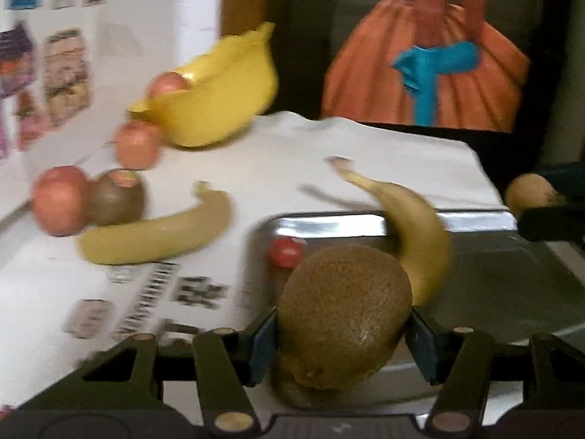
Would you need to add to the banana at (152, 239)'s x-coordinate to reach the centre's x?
yes

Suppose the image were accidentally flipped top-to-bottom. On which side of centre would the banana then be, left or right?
left

